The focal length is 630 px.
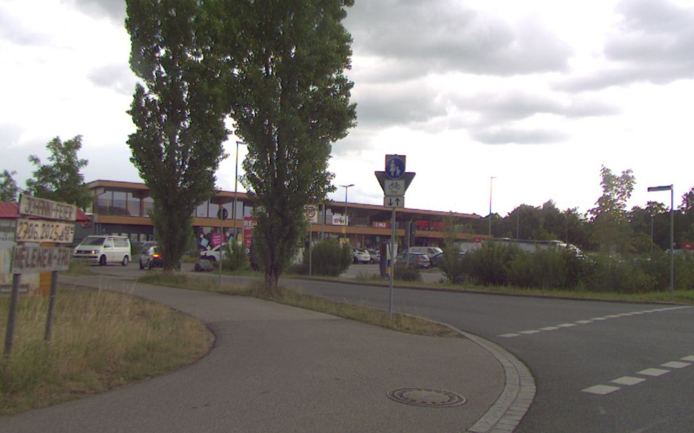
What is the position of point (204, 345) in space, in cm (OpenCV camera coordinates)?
(-198, 171, 846)

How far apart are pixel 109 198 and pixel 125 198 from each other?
2216mm

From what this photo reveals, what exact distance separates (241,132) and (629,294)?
1317 centimetres

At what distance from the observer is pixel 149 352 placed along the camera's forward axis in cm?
777

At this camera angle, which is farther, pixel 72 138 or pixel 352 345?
pixel 72 138

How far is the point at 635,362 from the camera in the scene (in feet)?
26.7

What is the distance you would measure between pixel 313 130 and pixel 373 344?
9230mm

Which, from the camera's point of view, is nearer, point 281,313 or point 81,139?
point 281,313

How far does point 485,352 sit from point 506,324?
379 centimetres

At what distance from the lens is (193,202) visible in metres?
22.9

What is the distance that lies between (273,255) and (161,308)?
546cm

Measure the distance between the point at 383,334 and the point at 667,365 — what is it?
4032mm

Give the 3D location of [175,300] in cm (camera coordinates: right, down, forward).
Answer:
(-395, 187, 1417)

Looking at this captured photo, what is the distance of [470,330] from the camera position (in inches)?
452

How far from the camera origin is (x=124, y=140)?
23056mm

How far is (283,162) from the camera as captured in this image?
16.9m

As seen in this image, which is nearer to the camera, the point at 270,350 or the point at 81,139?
the point at 270,350

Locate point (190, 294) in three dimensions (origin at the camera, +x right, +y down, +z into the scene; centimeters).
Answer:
(-415, 197, 1626)

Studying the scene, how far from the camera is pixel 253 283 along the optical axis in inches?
687

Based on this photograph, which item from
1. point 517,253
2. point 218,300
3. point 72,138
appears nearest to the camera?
point 218,300

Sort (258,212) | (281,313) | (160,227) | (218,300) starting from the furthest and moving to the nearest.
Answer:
(160,227) → (258,212) → (218,300) → (281,313)

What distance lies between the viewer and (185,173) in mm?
22997

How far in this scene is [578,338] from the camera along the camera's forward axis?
1046 centimetres
